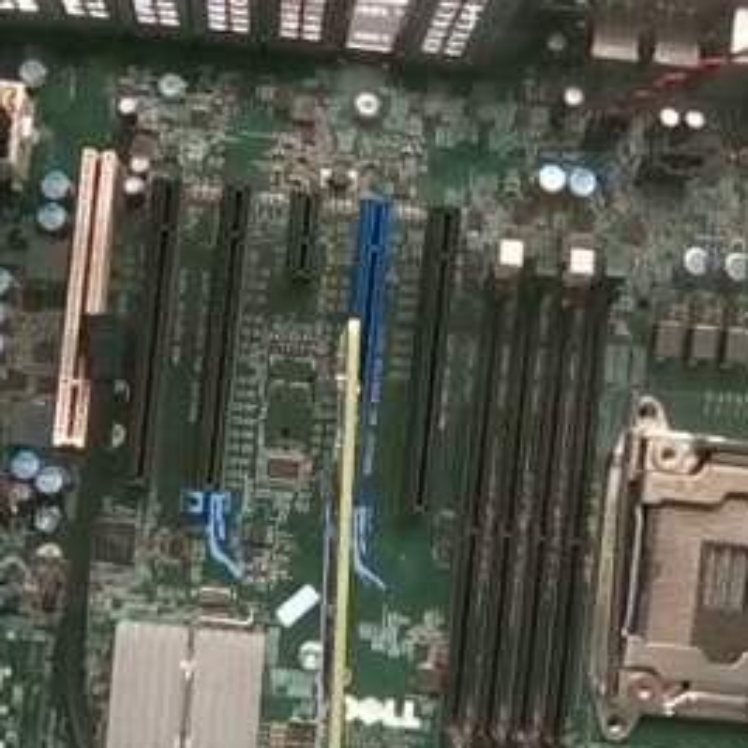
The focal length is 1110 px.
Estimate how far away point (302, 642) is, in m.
0.331
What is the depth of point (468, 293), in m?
0.331
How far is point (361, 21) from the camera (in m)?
0.304
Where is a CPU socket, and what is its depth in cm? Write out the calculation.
Pixel: (724, 572)
Edges: (711, 719), (737, 442)
Apparent span = √((737 - 711)² + (719 - 442)²) = 278 px
Physical span ≈ 8.3 cm
Distance = focal length × physical span / apparent span = 1110 × 8.3 / 278 = 33.1 cm
